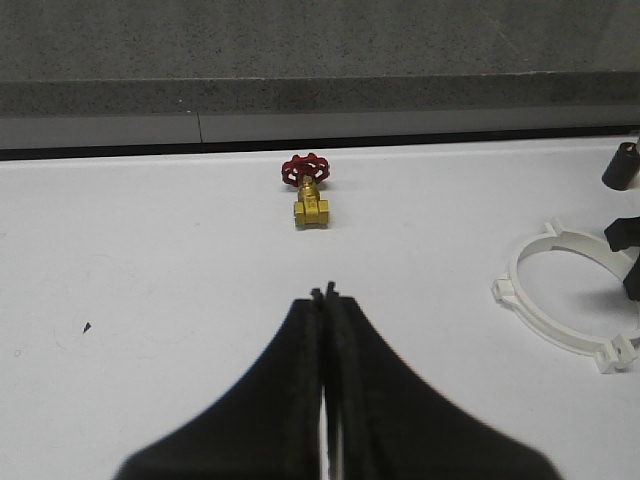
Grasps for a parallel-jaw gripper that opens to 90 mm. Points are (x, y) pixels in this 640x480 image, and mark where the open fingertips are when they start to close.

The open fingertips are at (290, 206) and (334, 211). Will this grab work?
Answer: Yes

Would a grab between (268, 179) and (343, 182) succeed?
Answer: Yes

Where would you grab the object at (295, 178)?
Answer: [[288, 197], [328, 196]]

